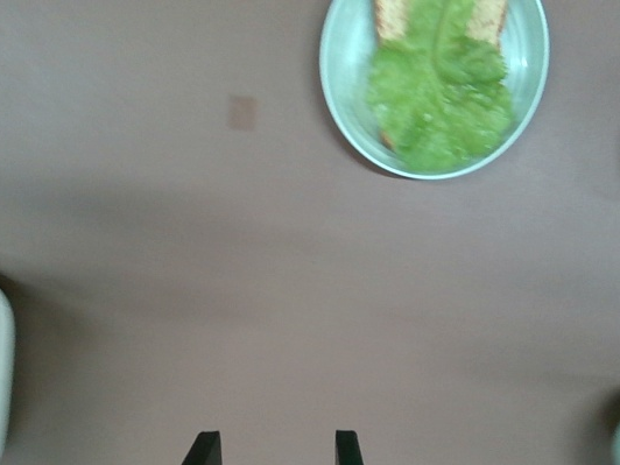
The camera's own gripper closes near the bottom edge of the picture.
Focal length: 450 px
Q: Is the green bowl at column 347, row 37 higher or lower than the gripper's aim point in the wrist camera, and by what distance (inches)? Count up as positive.
A: 10.1
Q: To get my fingers lined up with the green bowl at column 347, row 37, which way and how far do I move sideways (inches)? Use signs: + is left.
A: -1.8
Q: I need the approach-axis distance from the fingertips to the green bowl at column 347, row 37. (Unit: inches)
A: 10.0
